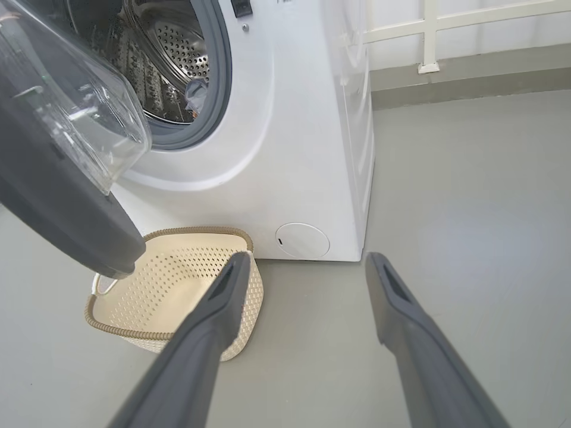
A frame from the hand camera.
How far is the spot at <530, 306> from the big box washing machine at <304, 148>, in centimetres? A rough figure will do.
42 cm
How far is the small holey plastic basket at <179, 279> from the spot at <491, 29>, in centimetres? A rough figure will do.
131 cm
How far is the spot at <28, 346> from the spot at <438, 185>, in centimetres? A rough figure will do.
103 cm
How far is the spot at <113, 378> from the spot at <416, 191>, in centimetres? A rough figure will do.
75 cm
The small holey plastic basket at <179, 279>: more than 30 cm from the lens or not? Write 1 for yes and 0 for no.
1
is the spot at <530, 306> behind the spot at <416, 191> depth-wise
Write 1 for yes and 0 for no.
0
